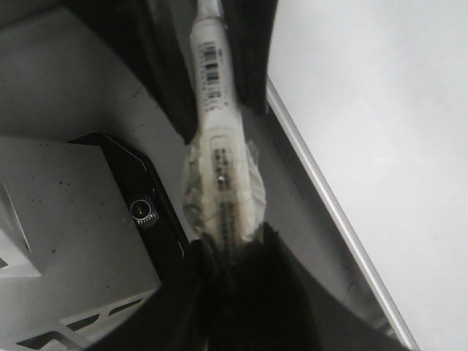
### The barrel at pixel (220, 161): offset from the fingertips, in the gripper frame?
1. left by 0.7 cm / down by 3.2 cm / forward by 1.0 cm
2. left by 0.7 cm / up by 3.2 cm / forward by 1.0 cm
2

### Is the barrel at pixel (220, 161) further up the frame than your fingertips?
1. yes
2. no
1

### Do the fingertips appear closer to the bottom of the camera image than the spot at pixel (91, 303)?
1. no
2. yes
1

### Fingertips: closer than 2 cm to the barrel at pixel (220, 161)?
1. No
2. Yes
1

